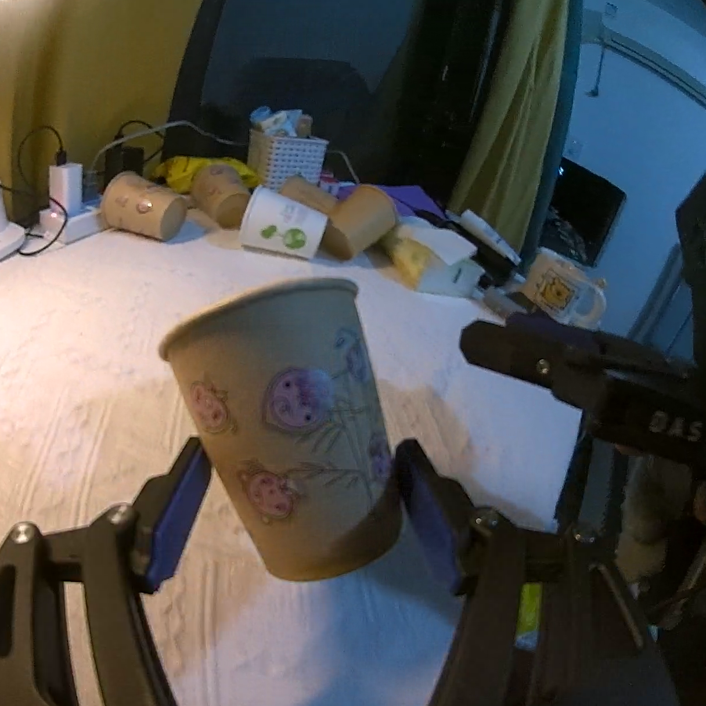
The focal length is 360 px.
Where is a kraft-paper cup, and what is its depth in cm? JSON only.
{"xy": [272, 370], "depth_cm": 9.1}
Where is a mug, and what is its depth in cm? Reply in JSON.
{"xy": [556, 285], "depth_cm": 39.5}
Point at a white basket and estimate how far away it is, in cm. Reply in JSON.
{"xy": [278, 157], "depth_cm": 45.8}
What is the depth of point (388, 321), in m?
0.322
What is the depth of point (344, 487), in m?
0.092
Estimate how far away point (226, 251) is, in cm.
36.7
